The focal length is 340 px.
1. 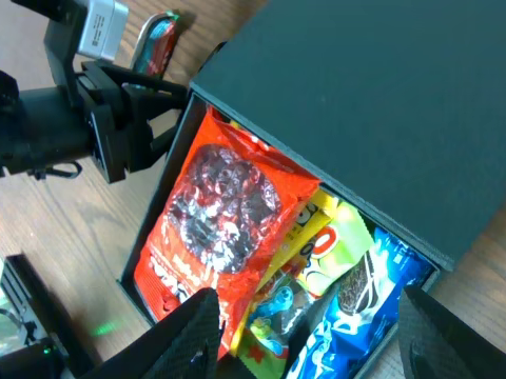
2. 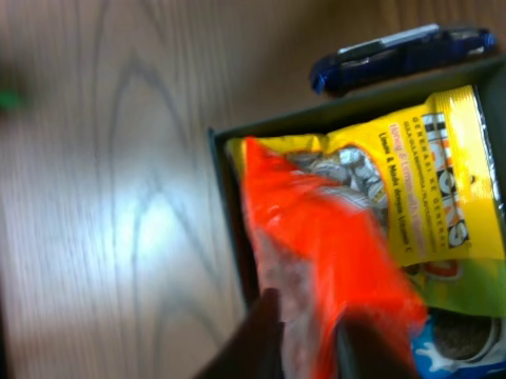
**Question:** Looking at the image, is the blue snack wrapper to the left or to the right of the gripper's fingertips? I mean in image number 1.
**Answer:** Right

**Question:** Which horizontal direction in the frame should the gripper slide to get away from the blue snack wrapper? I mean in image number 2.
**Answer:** Left

